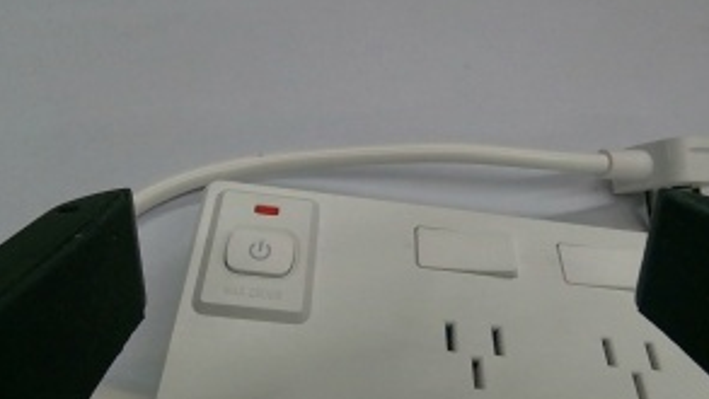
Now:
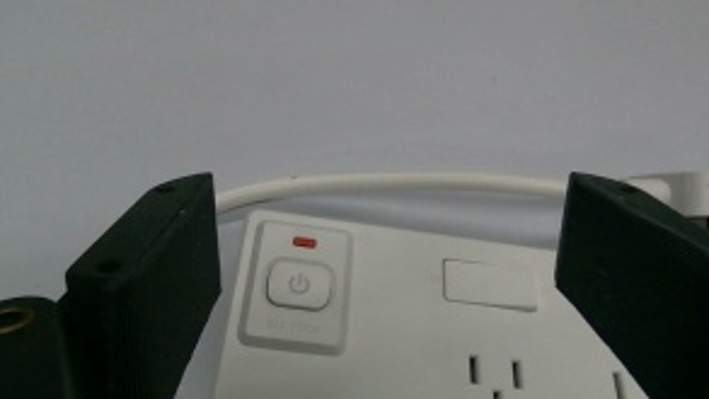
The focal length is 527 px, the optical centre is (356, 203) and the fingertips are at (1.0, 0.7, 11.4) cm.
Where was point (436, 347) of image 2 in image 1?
[409, 314]
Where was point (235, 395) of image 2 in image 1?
[187, 369]
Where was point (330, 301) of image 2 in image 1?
[293, 267]
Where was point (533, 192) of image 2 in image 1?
[511, 159]
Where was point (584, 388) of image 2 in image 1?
[570, 354]
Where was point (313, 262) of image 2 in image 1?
[275, 229]
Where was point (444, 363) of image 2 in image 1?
[417, 331]
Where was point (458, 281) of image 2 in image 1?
[432, 248]
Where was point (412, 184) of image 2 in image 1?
[383, 158]
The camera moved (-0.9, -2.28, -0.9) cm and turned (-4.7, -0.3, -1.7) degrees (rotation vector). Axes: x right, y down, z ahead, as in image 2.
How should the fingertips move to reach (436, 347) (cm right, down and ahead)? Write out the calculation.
In image 1: (409, 314)
Lens distortion: small
Without the rotation = (409, 314) rotated by (4.7, 0.3, 1.7) degrees = (408, 271)
Parallax in y = 271 - 347 = -76 px
Pixels from centre = 271 - 203 = 68 px
Depth = (focal length * move down - pixels from centre * move ahead) / parallax = (527 * (-2.28) - 68 * (-0.9)) / (-76) = (-1201.56 - (-61.2)) / (-76) = -1140.36 / (-76) = 15.0 cm
Right of the camera = (x - centre x) * depth / focal length = (436 - 356) * 15.0 / 527 = 2.3 cm
Down from the camera = (y - centre y) * depth / focal length = (347 - 203) * 15.0 / 527 = 4.1 cm
From the fingertips = (right, down, depth) - fingertips = (2.3, 4.1, 15.0) - (1.0, 0.7, 11.4) = (1.3, 3.4, 3.6) cm
If I closed now, would that point be between the fingertips? no
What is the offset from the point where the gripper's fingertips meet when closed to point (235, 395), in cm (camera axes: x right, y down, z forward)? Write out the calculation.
In image 1: (187, 369)
Lens distortion: small
Without the rotation = (187, 369) rotated by (4.7, 0.3, 1.7) degrees = (190, 317)
Parallax in y = 317 - 395 = -78 px
Pixels from centre = 317 - 203 = 114 px
Depth = (focal length * move down - pixels from centre * move ahead) / parallax = (527 * (-2.28) - 114 * (-0.9)) / (-78) = (-1201.56 - (-102.6)) / (-78) = -1098.96 / (-78) = 14.1 cm
Right of the camera = (x - centre x) * depth / focal length = (235 - 356) * 14.1 / 527 = -3.2 cm
Down from the camera = (y - centre y) * depth / focal length = (395 - 203) * 14.1 / 527 = 5.1 cm
From the fingertips = (right, down, depth) - fingertips = (-3.2, 5.1, 14.1) - (1.0, 0.7, 11.4) = (-4.2, 4.4, 2.7) cm
If I closed now, would that point be between the fingertips? no
